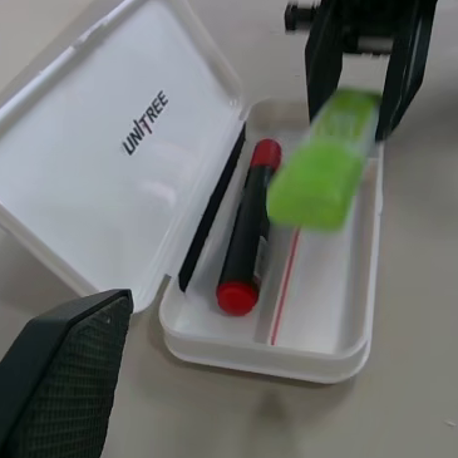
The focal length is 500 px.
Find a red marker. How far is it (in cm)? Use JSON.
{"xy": [247, 226], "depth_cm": 24.7}
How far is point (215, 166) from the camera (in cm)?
28.3
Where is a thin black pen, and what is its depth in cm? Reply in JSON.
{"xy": [210, 215], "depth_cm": 26.4}
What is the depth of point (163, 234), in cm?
23.5
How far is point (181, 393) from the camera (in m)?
0.20
